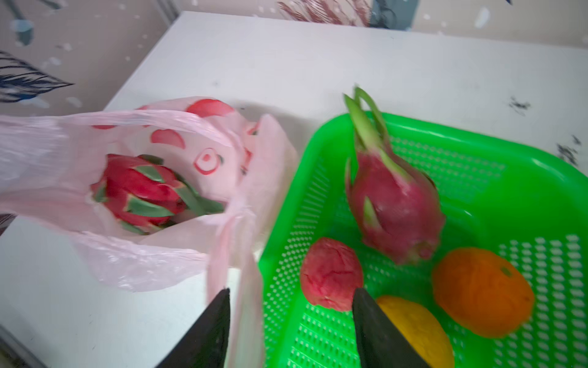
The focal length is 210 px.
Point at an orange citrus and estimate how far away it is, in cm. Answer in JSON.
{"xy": [482, 292], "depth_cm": 18.5}
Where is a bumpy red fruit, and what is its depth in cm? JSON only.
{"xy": [331, 274], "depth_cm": 20.7}
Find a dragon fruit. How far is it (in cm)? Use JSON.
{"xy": [393, 196], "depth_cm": 20.3}
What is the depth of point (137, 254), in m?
0.210
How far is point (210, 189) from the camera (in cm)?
34.0
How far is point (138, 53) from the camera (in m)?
0.564
